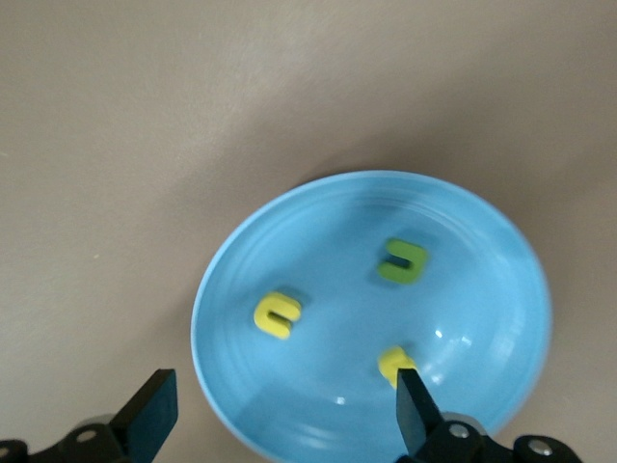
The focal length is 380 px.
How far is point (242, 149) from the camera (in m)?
0.198
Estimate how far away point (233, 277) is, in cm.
20.4
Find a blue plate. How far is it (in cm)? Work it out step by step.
Location: (463, 290)
Edge pixels: (192, 316), (551, 316)
Span in the image = 551 - 192 = 359 px
Actual span ≈ 19.3 cm
Distance = focal length × actual span / span in the image = 380 × 19.3 / 359 = 20.4 cm
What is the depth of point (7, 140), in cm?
19.4
